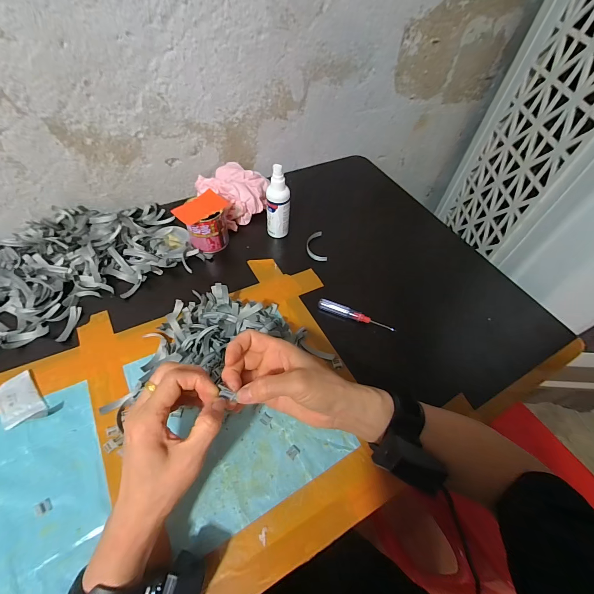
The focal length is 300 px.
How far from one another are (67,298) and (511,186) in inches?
33.75

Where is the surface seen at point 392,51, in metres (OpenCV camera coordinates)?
(0.187, -0.481, 0.600)

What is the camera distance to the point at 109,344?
1.350 ft

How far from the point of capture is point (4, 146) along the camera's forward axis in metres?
0.422

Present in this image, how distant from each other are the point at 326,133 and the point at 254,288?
0.412 m

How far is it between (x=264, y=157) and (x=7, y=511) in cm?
64.5

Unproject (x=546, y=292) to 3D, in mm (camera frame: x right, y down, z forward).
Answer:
(485, -7, 581)

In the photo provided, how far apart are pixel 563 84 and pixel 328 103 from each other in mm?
417

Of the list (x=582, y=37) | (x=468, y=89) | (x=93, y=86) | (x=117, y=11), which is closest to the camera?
(x=117, y=11)

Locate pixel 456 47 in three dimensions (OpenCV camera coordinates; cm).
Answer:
(35.1, -54.6, 66.9)

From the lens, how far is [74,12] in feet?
1.208

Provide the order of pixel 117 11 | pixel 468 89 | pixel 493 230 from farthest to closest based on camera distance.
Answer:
1. pixel 468 89
2. pixel 493 230
3. pixel 117 11

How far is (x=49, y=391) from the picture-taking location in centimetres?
36.5

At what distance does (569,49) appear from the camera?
0.532 meters

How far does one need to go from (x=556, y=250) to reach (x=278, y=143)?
0.568 m

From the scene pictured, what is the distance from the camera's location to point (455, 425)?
12.81 inches

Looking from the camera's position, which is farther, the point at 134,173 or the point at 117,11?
the point at 134,173

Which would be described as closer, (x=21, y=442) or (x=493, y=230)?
(x=21, y=442)

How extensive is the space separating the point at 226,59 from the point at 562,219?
62.0cm

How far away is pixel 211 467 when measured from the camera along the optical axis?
12.94 inches

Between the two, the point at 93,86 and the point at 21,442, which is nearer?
the point at 21,442

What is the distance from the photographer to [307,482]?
0.325 metres

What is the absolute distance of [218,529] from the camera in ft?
0.979
